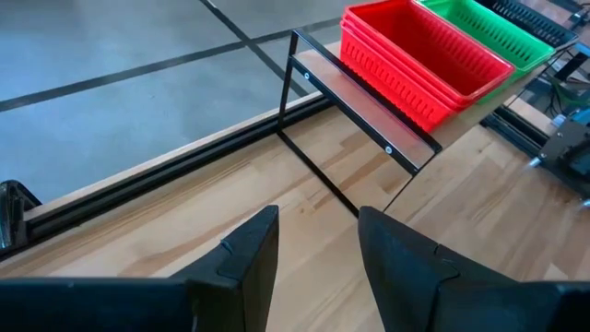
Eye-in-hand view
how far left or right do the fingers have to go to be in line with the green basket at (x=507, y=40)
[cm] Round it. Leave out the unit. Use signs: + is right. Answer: +28
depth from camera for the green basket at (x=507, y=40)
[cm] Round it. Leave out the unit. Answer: 40
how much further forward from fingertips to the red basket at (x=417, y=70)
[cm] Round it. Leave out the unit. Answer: 19
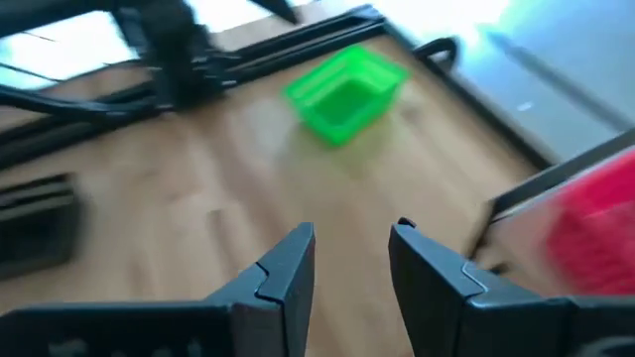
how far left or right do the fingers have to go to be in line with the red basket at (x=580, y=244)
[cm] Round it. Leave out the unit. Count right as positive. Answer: +15
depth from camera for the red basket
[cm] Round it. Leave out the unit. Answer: 20
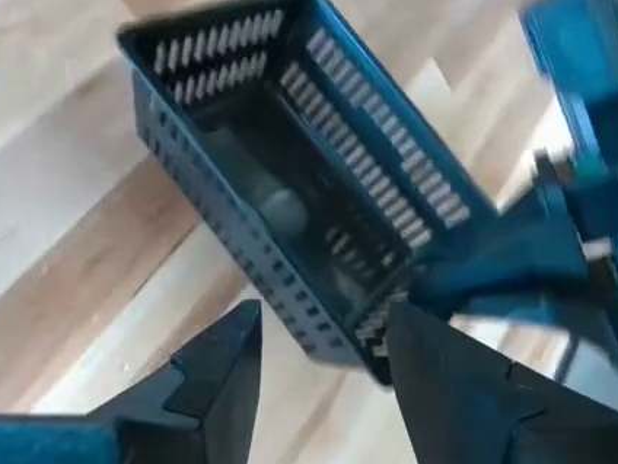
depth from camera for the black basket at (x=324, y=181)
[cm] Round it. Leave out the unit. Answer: 28
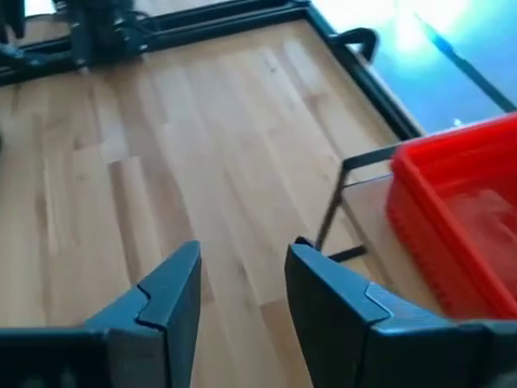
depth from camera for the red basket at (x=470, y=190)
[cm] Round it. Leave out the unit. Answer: 27
